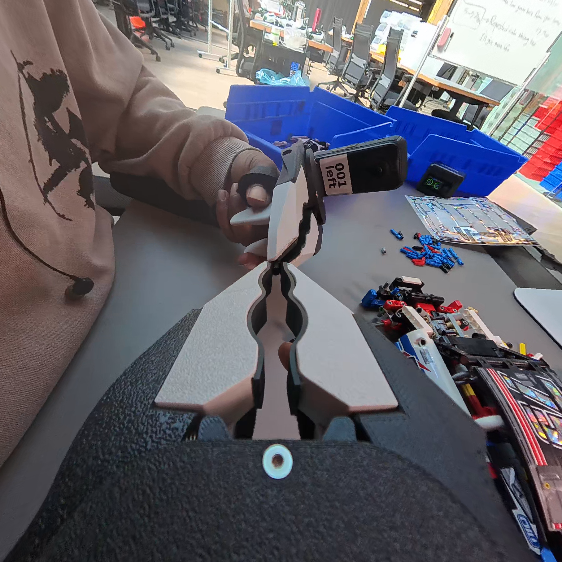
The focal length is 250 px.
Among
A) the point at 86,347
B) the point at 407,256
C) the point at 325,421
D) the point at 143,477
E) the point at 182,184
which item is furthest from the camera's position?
the point at 407,256

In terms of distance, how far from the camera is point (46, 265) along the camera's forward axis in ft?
0.577

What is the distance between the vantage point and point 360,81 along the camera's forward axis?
378.1cm

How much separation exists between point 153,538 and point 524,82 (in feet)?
11.891

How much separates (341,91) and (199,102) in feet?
9.852

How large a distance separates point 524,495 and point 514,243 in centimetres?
45.2

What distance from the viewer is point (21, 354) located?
0.503ft

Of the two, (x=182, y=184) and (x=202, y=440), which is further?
(x=182, y=184)

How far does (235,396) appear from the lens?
67mm

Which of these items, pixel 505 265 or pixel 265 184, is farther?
pixel 505 265

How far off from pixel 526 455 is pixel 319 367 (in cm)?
16.1

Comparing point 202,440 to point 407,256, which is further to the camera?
point 407,256

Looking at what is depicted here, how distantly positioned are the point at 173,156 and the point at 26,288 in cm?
20.4

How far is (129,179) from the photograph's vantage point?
1.086ft

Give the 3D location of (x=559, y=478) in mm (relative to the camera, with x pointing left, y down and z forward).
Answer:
(-155, 110, 137)

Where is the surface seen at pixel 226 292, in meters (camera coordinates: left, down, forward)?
(0.023, 0.005, 0.106)

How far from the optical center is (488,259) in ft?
1.416

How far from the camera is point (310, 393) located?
69 millimetres

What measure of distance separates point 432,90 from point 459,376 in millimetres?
3680

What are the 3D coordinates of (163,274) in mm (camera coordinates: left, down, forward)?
(120, -6, 254)

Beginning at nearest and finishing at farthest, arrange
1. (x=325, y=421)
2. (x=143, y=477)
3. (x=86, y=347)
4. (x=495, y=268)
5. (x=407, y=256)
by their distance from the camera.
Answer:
(x=143, y=477) → (x=325, y=421) → (x=86, y=347) → (x=407, y=256) → (x=495, y=268)

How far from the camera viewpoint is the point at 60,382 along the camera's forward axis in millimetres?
170

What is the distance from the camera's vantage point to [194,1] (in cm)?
426.3
